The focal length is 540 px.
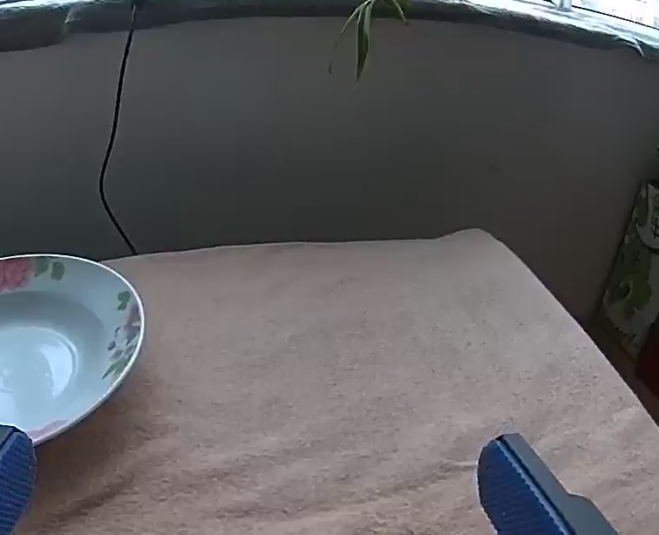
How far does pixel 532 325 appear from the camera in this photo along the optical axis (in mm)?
353

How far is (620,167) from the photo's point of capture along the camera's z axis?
0.666 m

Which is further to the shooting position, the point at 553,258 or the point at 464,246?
the point at 553,258

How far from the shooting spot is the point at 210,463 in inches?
9.52

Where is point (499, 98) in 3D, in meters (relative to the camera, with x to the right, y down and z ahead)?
(0.196, -0.190, 0.568)

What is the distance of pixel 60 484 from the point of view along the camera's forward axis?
0.709ft

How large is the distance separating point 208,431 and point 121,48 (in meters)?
0.358

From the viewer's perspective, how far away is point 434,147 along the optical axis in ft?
1.896

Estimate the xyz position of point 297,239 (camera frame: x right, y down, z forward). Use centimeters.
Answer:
(-3.4, -3.1, 58.5)

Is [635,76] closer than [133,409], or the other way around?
[133,409]

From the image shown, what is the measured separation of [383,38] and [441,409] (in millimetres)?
372

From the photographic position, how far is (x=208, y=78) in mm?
473

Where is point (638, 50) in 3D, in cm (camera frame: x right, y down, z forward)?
(40.5, -27.4, 56.6)

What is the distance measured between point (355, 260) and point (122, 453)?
0.761 feet

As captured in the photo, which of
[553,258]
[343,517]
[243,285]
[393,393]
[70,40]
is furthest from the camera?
[553,258]

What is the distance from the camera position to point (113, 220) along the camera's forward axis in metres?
0.492

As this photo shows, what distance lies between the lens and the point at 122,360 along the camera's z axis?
0.843 ft

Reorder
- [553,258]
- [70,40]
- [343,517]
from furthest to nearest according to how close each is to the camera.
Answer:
[553,258] → [70,40] → [343,517]

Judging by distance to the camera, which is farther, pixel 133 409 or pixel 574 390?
pixel 574 390

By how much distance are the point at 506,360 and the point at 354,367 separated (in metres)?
0.098

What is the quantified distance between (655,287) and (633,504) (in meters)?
0.549

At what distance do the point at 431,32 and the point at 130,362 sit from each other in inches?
17.26

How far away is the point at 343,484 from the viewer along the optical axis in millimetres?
237
